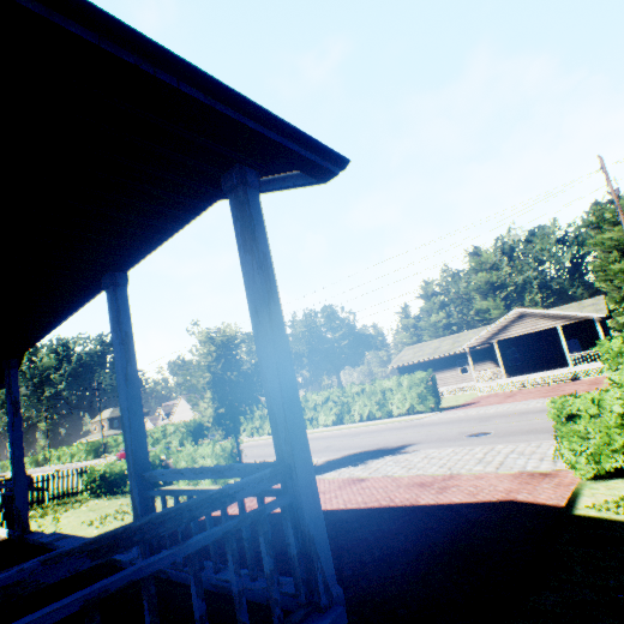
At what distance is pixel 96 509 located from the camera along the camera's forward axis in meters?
12.6

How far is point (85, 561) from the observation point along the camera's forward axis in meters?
1.69

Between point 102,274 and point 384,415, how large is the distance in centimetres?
2786

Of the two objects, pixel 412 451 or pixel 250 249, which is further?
pixel 412 451

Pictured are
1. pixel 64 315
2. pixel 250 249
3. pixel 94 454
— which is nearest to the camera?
pixel 250 249

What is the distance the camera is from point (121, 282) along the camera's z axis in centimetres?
480

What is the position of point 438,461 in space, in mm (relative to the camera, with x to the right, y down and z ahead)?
(4224, 5003, 12566)

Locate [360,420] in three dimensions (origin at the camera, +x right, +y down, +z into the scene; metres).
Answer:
(4.14, 9.30, 32.27)

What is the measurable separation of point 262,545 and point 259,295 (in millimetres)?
1761

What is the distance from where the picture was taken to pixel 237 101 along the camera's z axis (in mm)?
2551

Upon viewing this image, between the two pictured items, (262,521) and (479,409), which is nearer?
(262,521)

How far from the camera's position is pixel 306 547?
2.64 m

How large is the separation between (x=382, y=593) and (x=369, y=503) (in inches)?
188

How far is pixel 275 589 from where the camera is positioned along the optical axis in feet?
7.82

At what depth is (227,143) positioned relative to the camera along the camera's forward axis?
9.76 ft

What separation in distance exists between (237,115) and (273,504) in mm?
2608

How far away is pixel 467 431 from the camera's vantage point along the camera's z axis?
17327 millimetres

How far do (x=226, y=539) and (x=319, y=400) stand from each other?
32648 millimetres

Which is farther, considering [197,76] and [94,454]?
[94,454]

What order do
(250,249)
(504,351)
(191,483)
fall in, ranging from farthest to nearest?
(504,351), (191,483), (250,249)

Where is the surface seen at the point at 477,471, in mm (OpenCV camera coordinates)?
(4688, 4532, 10680)

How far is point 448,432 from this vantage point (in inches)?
711

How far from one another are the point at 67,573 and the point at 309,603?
164 centimetres
